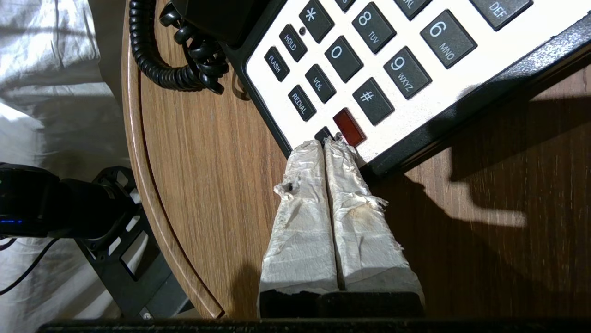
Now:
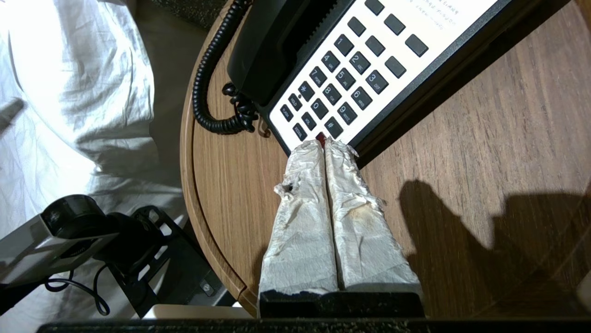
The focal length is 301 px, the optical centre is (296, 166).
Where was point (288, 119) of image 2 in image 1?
[280, 77]
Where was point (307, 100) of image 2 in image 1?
[318, 39]
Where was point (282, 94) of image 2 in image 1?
[266, 29]
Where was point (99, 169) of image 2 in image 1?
[39, 125]
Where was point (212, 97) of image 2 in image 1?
[161, 28]
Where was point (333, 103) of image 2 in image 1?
[376, 51]
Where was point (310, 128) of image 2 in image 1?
[323, 98]
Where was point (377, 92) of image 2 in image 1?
[501, 27]
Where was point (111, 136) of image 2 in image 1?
[44, 81]
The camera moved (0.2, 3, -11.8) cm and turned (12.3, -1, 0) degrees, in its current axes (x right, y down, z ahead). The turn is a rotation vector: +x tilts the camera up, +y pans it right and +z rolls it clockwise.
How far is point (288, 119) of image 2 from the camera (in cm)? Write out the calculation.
Match in image 1: (280, 77)
Lens distortion: small
Without the rotation = (280, 77) rotated by (-12.3, 1, 0) degrees = (286, 144)
Shift in y = 144 − 119 = 25 px
Pixels from centre = 144 − 166 = -22 px
Depth = (focal length × move down − pixels from centre × move ahead) / shift = (301 × 3 − (-22) × (-11.8)) / 25 = (903 − 259.6) / 25 = 643.4 / 25 = 25.7 cm
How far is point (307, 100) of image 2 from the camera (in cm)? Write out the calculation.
Match in image 1: (318, 39)
Lens distortion: small
Without the rotation = (318, 39) rotated by (-12.3, 1, 0) degrees = (322, 110)
Shift in x = 322 − 307 = 15 px
Pixels from centre = 322 − 296 = 26 px
Depth = (focal length × move right − pixels from centre × move ahead) / shift = (301 × 0.2 − 26 × (-11.8)) / 15 = (60.2 − (-306.8)) / 15 = 367 / 15 = 24.5 cm
